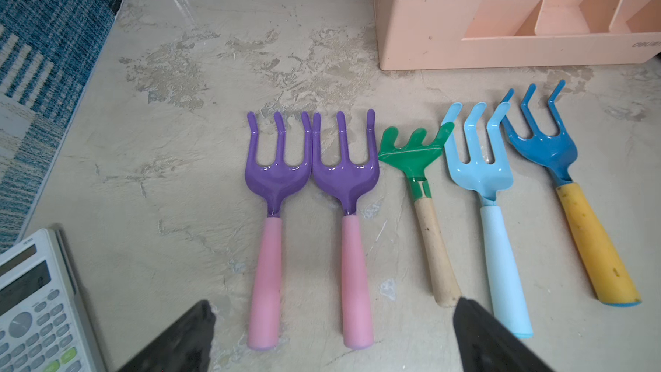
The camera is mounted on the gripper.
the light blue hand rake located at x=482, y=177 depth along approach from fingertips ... 16.9 cm.
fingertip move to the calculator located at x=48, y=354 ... 24.3 cm left, 13.1 cm down and 5.8 cm forward.
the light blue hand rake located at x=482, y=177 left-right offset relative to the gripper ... 15.2 cm right.
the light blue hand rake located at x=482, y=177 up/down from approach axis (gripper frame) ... 3.3 cm down.
